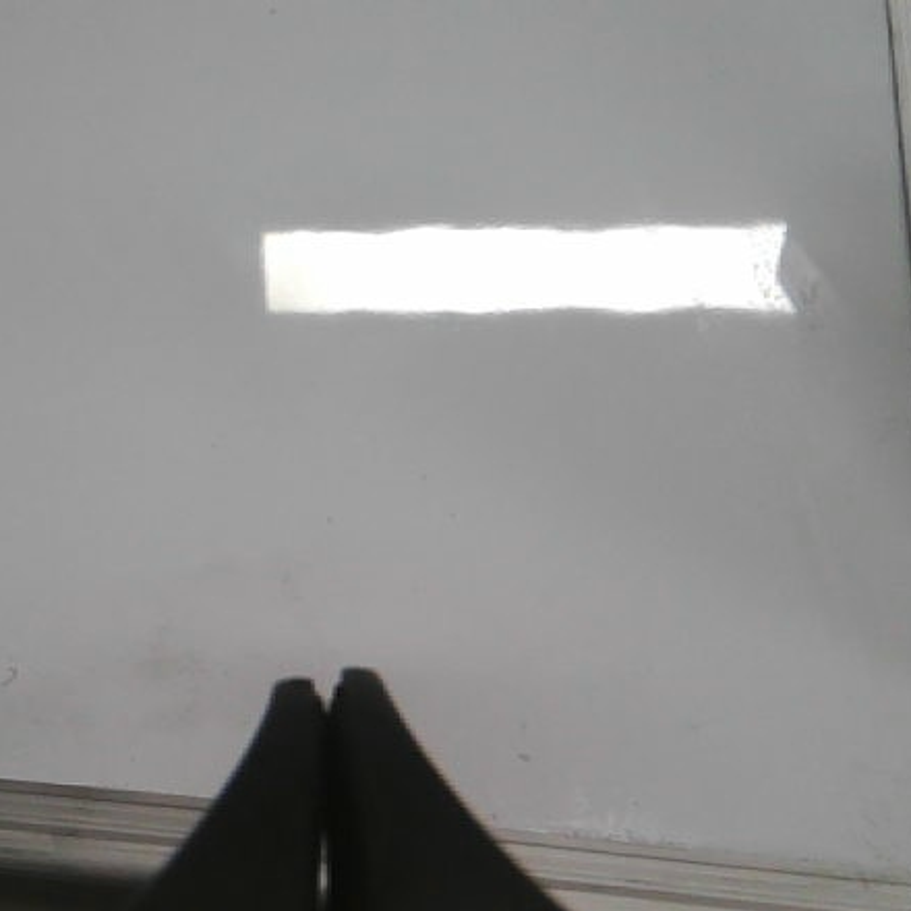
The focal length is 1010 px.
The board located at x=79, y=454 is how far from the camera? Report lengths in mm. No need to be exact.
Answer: 271 mm
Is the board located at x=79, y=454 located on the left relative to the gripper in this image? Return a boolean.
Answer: True
